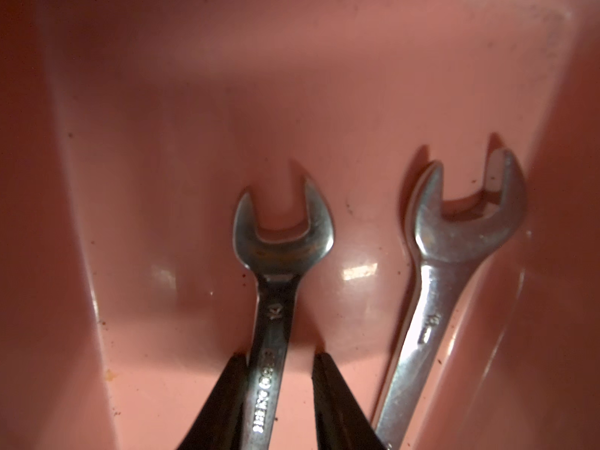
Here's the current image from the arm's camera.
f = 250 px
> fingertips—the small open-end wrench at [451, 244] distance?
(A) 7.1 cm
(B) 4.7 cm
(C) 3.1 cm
(A)
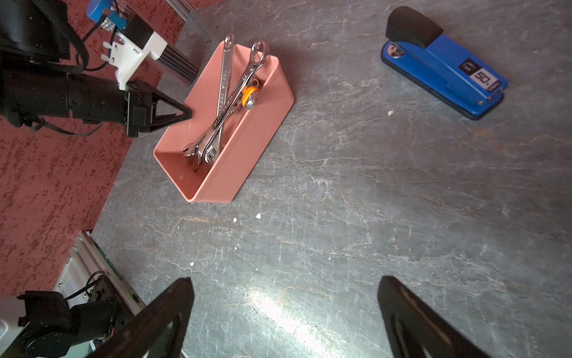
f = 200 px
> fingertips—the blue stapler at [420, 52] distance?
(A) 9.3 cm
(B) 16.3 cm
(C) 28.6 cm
(C)
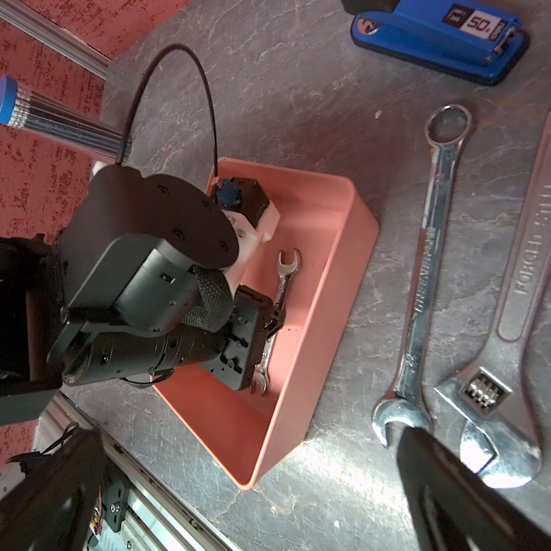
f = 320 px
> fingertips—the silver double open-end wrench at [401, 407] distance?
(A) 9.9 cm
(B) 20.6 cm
(B)
